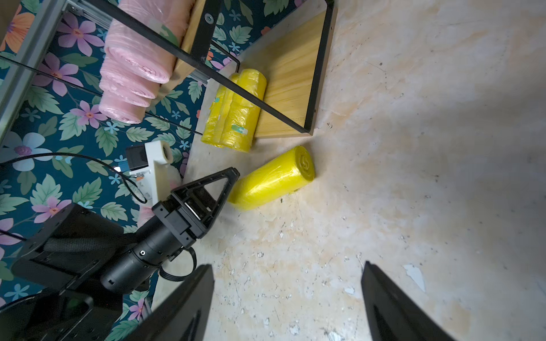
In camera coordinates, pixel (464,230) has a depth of 14.1 centimetres.
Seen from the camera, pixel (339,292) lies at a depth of 20.0 centimetres.
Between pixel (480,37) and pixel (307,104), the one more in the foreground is pixel (480,37).
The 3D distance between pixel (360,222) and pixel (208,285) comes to 16.1 centimetres.
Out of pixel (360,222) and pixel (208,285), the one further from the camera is pixel (360,222).
